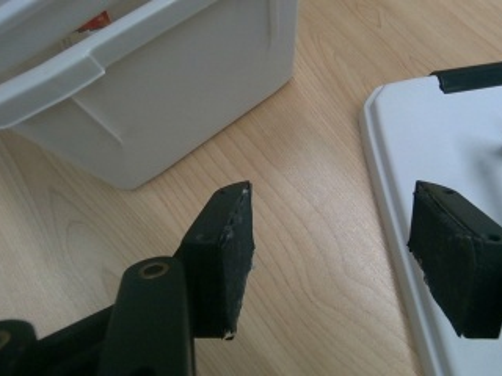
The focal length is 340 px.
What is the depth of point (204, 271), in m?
0.07
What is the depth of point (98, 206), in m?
0.23
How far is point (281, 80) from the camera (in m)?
0.25
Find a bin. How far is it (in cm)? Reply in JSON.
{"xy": [120, 102], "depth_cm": 15.7}
